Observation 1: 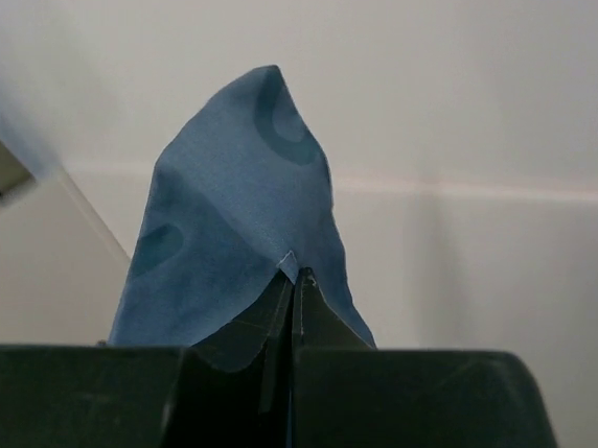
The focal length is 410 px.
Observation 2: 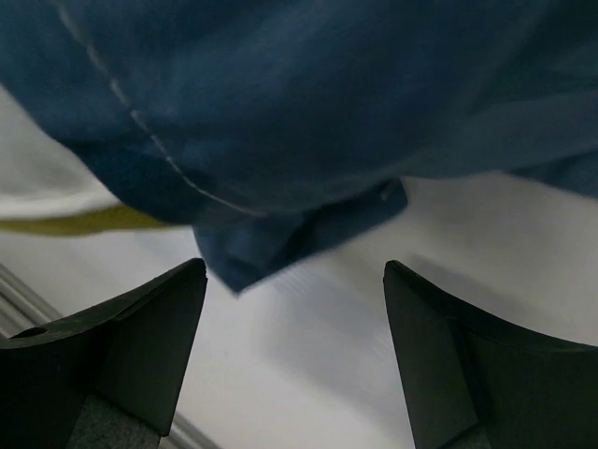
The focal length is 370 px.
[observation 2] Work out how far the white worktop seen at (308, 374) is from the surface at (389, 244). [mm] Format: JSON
{"estimate_mm": 89}

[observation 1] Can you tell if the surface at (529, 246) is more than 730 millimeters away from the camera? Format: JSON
{"estimate": false}

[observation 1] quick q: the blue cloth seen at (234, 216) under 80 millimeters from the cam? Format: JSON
{"estimate": false}

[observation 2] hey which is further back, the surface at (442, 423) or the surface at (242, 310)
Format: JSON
{"estimate": "surface at (242, 310)"}

